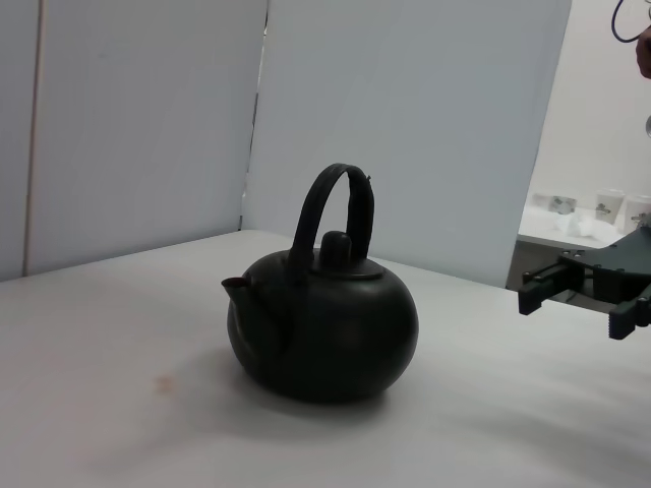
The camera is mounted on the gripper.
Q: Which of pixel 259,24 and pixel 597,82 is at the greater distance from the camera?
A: Pixel 597,82.
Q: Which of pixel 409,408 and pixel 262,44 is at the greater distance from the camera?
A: Pixel 262,44.
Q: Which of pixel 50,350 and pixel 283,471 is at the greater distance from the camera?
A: Pixel 50,350.
